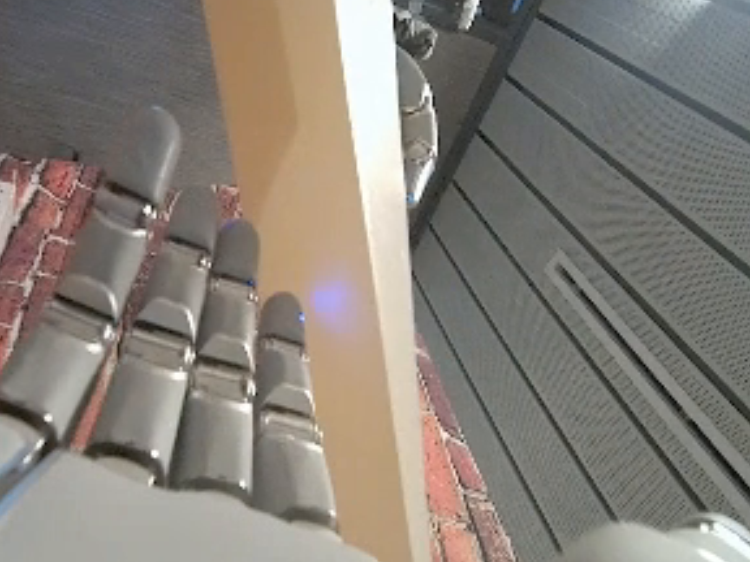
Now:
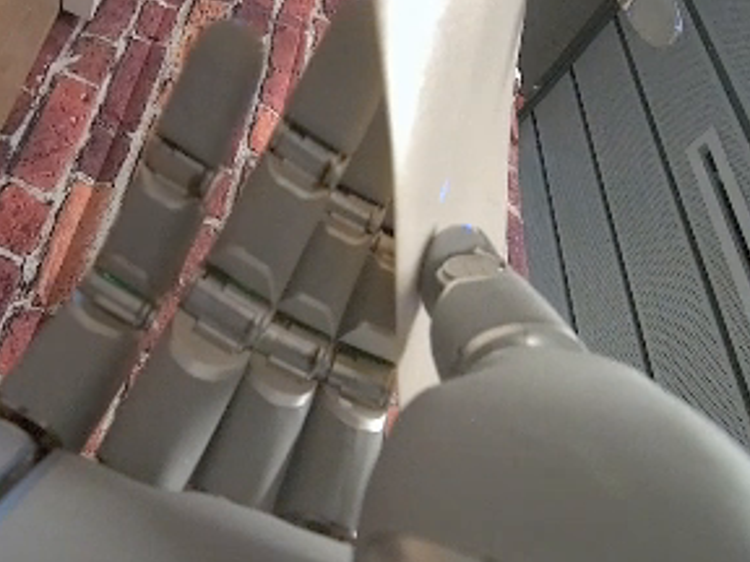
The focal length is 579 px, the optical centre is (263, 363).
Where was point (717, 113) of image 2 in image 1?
[557, 235]
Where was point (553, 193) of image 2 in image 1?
[447, 330]
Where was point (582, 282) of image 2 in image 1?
[500, 406]
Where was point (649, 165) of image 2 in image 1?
[519, 289]
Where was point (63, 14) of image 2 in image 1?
out of view
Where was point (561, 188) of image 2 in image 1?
[452, 323]
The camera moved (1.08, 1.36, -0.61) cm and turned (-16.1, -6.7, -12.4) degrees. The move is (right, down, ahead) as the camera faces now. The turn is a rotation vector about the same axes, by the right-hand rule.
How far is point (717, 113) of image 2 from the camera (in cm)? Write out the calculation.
Match in image 1: (557, 235)
Lens distortion: small, but non-square pixels can throw off triangulation
Depth ≈ 138.2 cm
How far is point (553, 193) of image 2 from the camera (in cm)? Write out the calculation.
Match in image 1: (447, 330)
Lens distortion: small, but non-square pixels can throw off triangulation
Depth ≈ 186.0 cm
